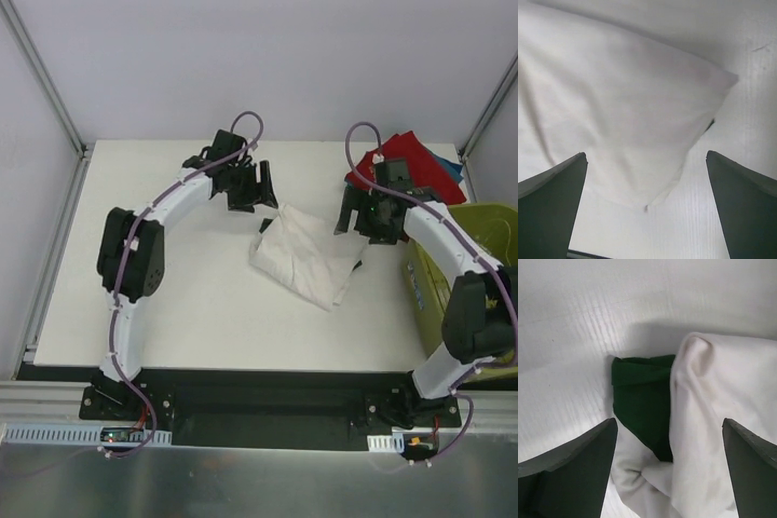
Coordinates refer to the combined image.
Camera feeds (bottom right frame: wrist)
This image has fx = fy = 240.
1. which one closer to camera, pixel (690, 261) or pixel (748, 489)?
pixel (748, 489)
2. please estimate depth for the dark green sleeve seen at (639, 392)
[cm]
approx. 21.7 cm
3. Which would the camera see as farther away: pixel (544, 308) or pixel (626, 510)?
pixel (626, 510)
4. How far does the dark green sleeve seen at (639, 392) sit from pixel (626, 510)? [cm]
approx. 14.6 cm
5. Which of the two, pixel (607, 299) or pixel (666, 446), is further from the camera?
pixel (666, 446)
